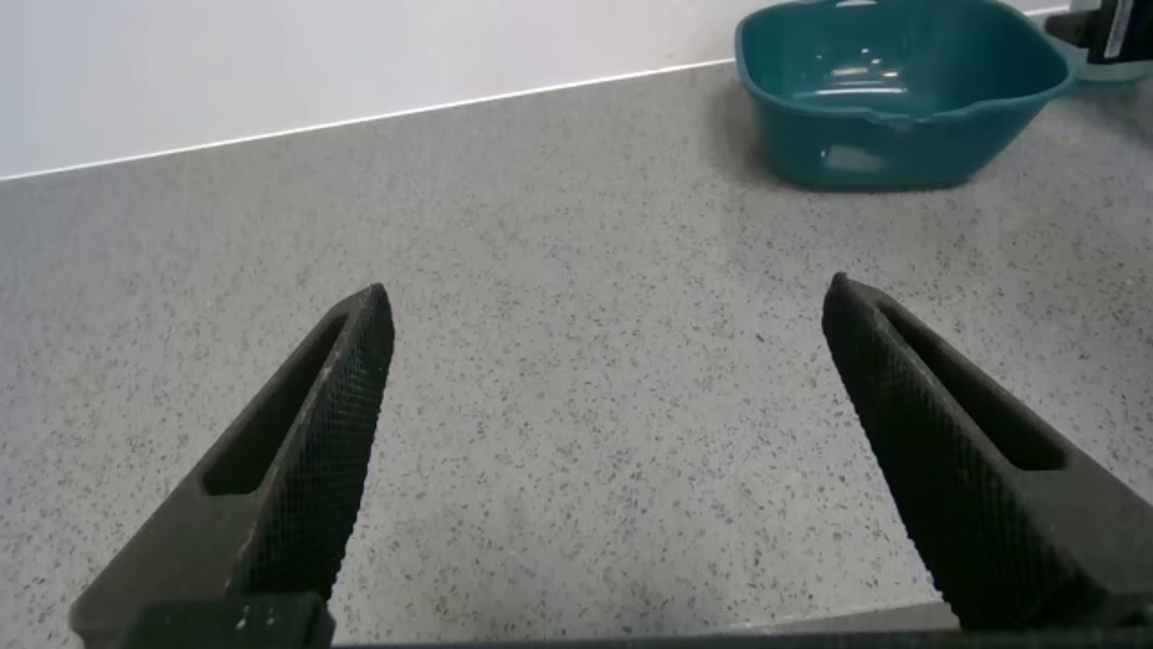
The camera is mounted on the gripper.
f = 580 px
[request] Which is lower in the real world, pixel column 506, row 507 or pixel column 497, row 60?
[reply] pixel column 506, row 507
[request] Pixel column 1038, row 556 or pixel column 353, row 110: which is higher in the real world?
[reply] pixel column 1038, row 556
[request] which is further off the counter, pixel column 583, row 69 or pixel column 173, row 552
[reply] pixel column 173, row 552
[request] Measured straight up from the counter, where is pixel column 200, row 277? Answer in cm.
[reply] 0.0
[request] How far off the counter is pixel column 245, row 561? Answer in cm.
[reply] 20.4
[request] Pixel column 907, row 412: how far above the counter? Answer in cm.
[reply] 18.4
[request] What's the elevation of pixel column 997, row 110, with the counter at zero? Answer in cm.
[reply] 7.3
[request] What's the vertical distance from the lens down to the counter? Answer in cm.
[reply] 26.6
